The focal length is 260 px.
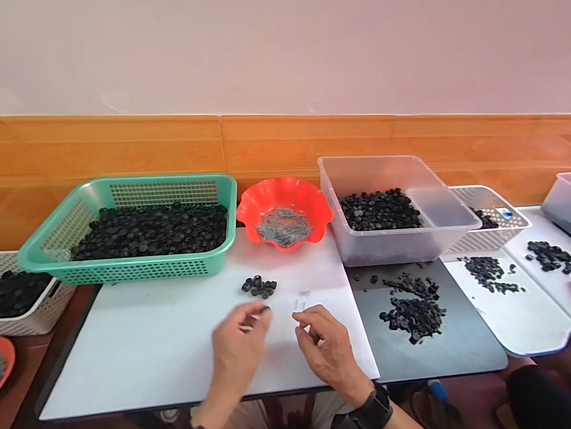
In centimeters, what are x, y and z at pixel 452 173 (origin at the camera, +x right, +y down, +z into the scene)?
(65.2, -16.0, 101.2)

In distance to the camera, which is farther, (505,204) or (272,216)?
(505,204)

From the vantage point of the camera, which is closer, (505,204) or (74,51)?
(74,51)

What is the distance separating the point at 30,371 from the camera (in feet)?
2.008

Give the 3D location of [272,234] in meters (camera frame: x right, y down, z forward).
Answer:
(-0.031, 0.051, 0.644)

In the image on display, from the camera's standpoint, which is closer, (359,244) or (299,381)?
(299,381)

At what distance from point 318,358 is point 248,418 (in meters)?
0.255

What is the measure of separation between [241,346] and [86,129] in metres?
0.628

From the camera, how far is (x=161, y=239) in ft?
1.915

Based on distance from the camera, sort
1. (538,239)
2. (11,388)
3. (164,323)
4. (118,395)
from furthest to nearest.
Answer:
(538,239), (11,388), (164,323), (118,395)

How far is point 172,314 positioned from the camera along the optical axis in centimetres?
51.9

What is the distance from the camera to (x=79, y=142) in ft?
2.085

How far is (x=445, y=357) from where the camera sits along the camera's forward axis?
47.8 centimetres

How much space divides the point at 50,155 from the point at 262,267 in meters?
0.587

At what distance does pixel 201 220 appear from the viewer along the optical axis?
656 mm

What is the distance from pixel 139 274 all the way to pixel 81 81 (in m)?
0.450

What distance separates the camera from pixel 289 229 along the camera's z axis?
67.5 centimetres

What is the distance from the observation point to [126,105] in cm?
63.0

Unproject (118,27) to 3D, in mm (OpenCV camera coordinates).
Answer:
(-353, -395, 549)

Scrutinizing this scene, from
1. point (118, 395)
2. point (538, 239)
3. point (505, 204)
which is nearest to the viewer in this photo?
point (118, 395)

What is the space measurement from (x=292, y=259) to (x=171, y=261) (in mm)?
259

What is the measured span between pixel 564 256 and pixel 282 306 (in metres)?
0.923

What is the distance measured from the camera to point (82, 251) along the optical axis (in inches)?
22.75
